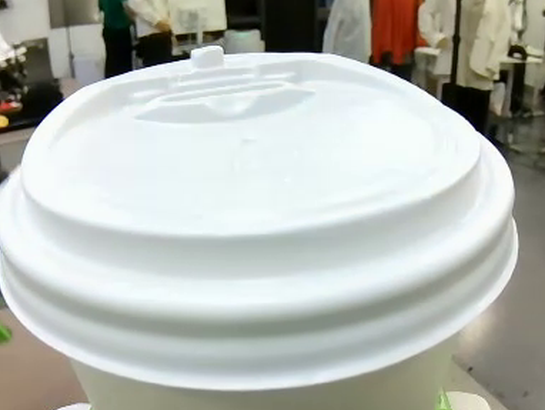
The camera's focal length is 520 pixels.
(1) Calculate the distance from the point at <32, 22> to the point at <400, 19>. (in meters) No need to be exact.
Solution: Roughly 4.18 meters.
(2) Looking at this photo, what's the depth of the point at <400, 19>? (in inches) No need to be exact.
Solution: Looks like 155 inches.
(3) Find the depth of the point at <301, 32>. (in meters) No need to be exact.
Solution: Its depth is about 6.97 meters.
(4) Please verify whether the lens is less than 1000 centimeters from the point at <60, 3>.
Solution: Yes
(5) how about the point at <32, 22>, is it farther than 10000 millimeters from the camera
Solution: No
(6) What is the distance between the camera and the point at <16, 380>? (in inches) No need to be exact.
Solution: It's 28 inches away.
